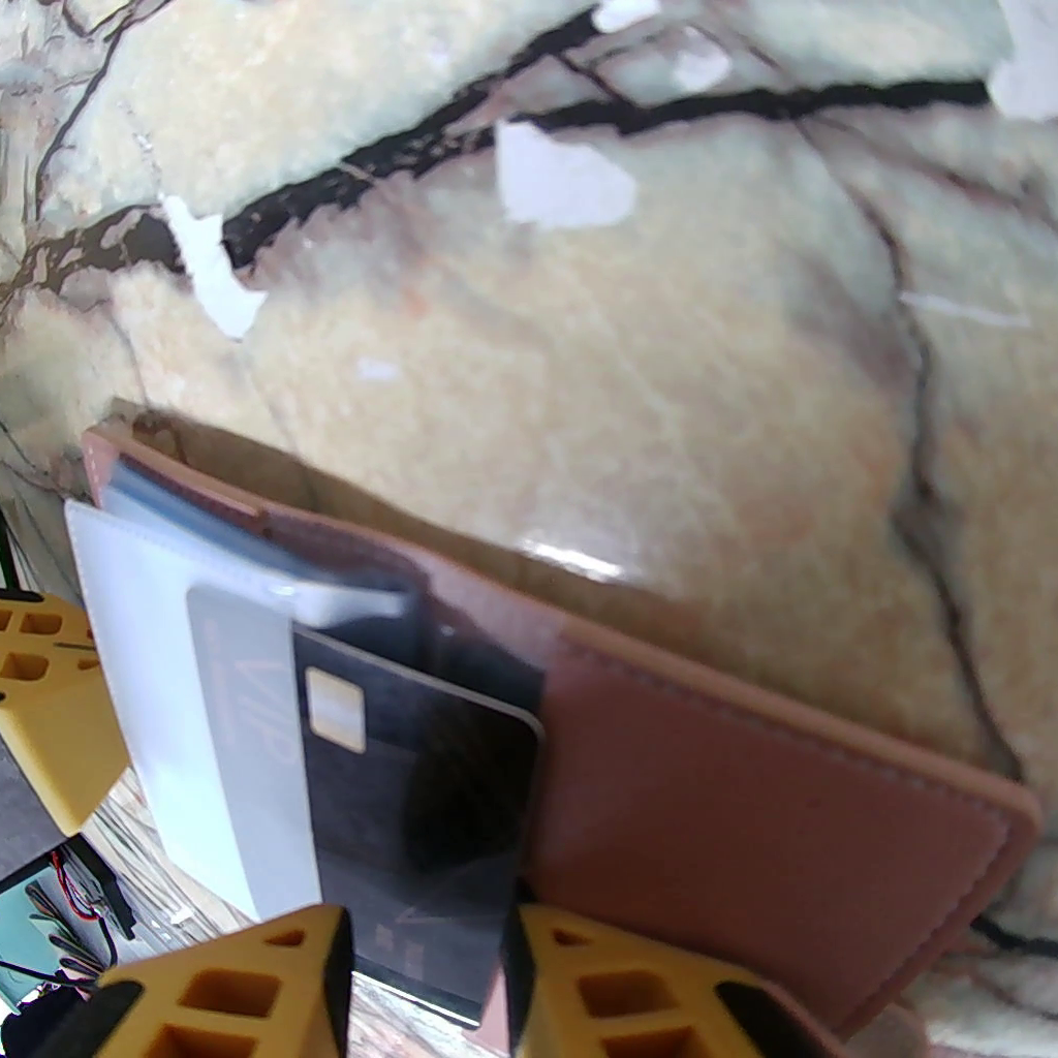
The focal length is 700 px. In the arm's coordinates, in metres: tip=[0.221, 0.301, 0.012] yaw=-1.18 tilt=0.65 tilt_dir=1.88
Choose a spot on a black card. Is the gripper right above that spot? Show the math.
Black card: at (427, 765)
Where the gripper would land: (450, 878)
Offset right in the image ≈ -0.004 m
Offset up in the image ≈ 0.022 m
Image right, in the arm's axes = (cos(yaw), sin(yaw)) = (cos(-1.18), sin(-1.18)) = (0.381, -0.925)
Image up, in the arm's axes = (-sin(yaw), cos(yaw)) = (0.925, 0.381)
Move = offset right · image right + offset up · image up = -0.004 · (0.381, -0.925) + 0.022 · (0.925, 0.381) = (0.019, 0.012) m
Goal = tip + move = (0.221, 0.301) + (0.019, 0.012) = (0.240, 0.313) m
Length of the move = √(0.019² + 0.012²) = 0.022 m
Lined up (within 0.02 m)? 0.022 ≥ 0.02, so no
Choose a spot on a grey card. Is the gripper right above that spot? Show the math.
Grey card: at (246, 723)
Where the gripper would land: (450, 878)
Offset right in the image ≈ -0.035 m
Offset up in the image ≈ 0.015 m
Image right, in the arm's axes = (cos(yaw), sin(yaw)) = (cos(-1.18), sin(-1.18)) = (0.381, -0.925)
Image up, in the arm's axes = (-sin(yaw), cos(yaw)) = (0.925, 0.381)
Move = offset right · image right + offset up · image up = -0.035 · (0.381, -0.925) + 0.015 · (0.925, 0.381) = (0.001, 0.038) m
Goal = tip + move = (0.221, 0.301) + (0.001, 0.038) = (0.222, 0.339) m
Length of the move = √(0.001² + 0.038²) = 0.038 m
Lined up (within 0.02 m)? 0.038 ≥ 0.02, so no
